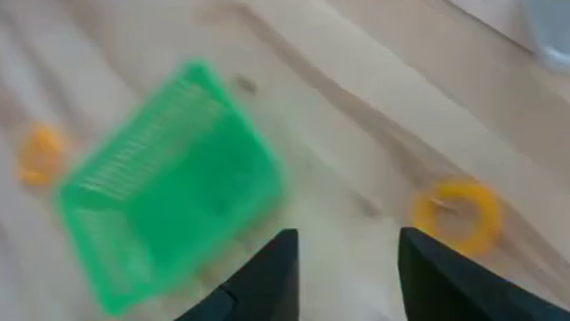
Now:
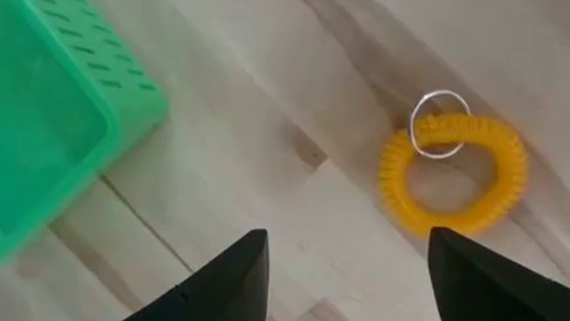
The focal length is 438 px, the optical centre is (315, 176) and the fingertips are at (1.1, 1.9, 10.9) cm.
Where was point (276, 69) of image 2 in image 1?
[352, 166]
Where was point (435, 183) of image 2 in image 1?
[448, 224]
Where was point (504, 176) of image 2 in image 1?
[488, 216]
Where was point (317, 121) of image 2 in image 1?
[376, 194]
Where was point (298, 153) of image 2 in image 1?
[363, 210]
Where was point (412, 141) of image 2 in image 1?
[433, 202]
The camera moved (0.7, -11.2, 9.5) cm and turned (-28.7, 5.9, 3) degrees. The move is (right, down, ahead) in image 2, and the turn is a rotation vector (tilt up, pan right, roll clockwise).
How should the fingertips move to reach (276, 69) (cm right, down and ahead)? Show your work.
Same point in image 1: (352, 166)
Lens distortion: small
Without the rotation = (352, 166) rotated by (28.7, -5.9, -3) degrees = (301, -78)
Shift in y = -78 - 69 = -147 px
Pixels from centre = -78 - 176 = -254 px
Depth = (focal length · move down - pixels from centre · move ahead) / shift = (438 · (-11.2) - (-254) · 9.5) / (-147) = (-4905.6 - (-2413)) / (-147) = -2492.6 / (-147) = 17.0 cm
Right of the camera = (x - centre x) · depth / focal length = (276 - 315) · 17.0 / 438 = -1.5 cm
Down from the camera = (y - centre y) · depth / focal length = (69 - 176) · 17.0 / 438 = -4.2 cm
From the fingertips = (right, down, depth) - fingertips = (-1.5, -4.2, 17.0) - (1.1, 1.9, 10.9) = (-2.6, -6.1, 6.1) cm
Between the fingers? no
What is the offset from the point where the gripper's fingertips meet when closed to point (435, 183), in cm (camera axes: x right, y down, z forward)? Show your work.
Same point in image 1: (448, 224)
Lens distortion: small
Without the rotation = (448, 224) rotated by (28.7, -5.9, -3) degrees = (404, -10)
Shift in y = -10 - 183 = -193 px
Pixels from centre = -10 - 176 = -186 px
Depth = (focal length · move down - pixels from centre · move ahead) / shift = (438 · (-11.2) - (-186) · 9.5) / (-193) = (-4905.6 - (-1767)) / (-193) = -3138.6 / (-193) = 16.3 cm
Right of the camera = (x - centre x) · depth / focal length = (435 - 315) · 16.3 / 438 = 4.5 cm
Down from the camera = (y - centre y) · depth / focal length = (183 - 176) · 16.3 / 438 = 0.3 cm
From the fingertips = (right, down, depth) - fingertips = (4.5, 0.3, 16.3) - (1.1, 1.9, 10.9) = (3.4, -1.6, 5.4) cm
Between the fingers? no
